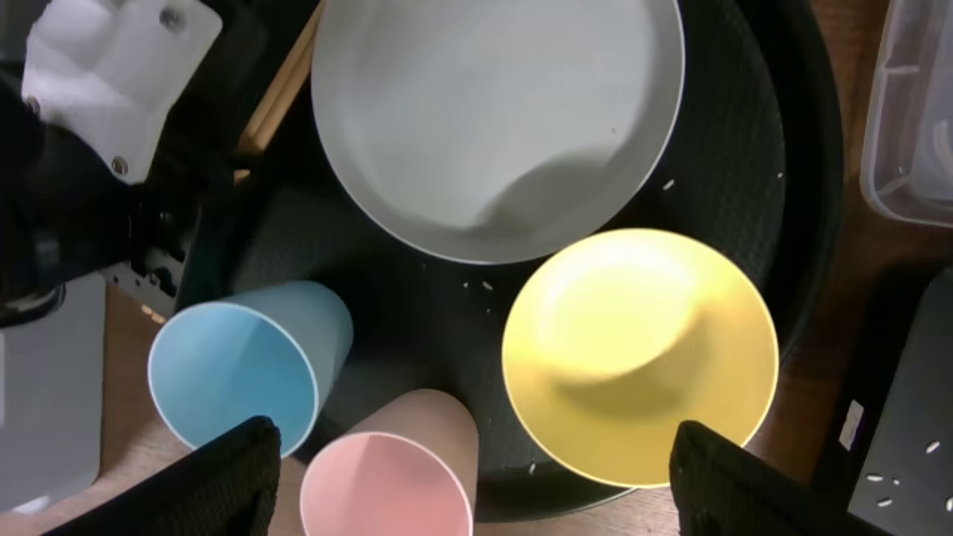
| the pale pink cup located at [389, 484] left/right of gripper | left |
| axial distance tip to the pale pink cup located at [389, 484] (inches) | 5 |
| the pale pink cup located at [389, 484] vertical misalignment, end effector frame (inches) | down 6 |
